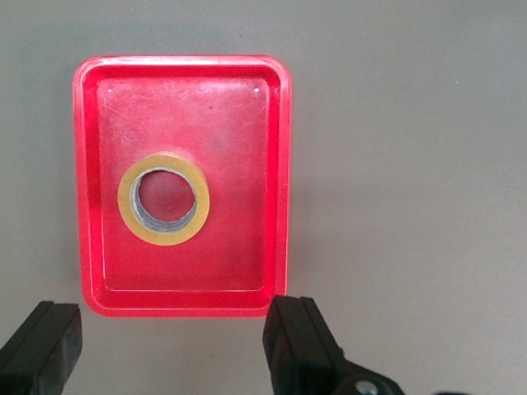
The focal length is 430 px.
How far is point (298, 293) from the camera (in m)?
0.579
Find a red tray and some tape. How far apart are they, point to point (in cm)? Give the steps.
Red tray: pixel (206, 114), depth: about 54.3 cm
Tape: pixel (155, 231), depth: about 51.9 cm
Gap across the image: about 16.0 cm
Depth gap = 54.3 - 51.9 = 2.4 cm
Straight-line distance = sqrt(gap across the image^2 + depth gap^2) = sqrt(16.0^2 + 2.4^2) = 16.2 cm
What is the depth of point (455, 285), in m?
0.574
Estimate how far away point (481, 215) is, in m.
0.559
